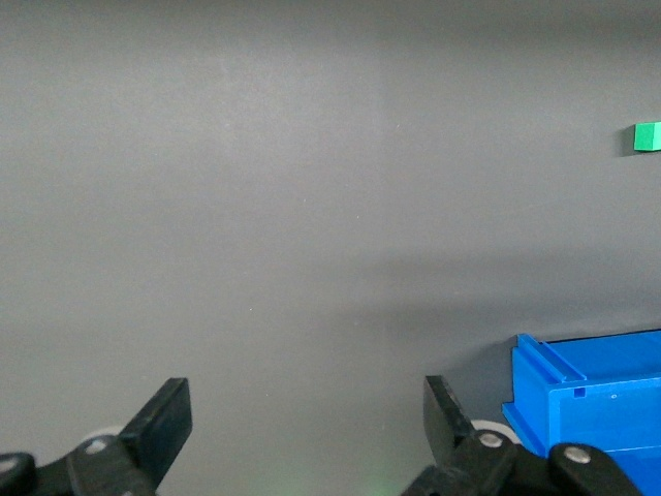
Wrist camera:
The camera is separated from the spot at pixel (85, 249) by 0.588m.
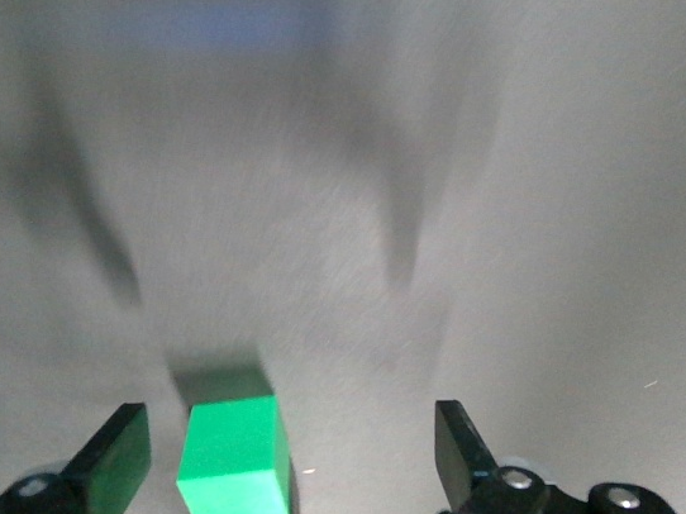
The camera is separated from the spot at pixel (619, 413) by 0.227m.
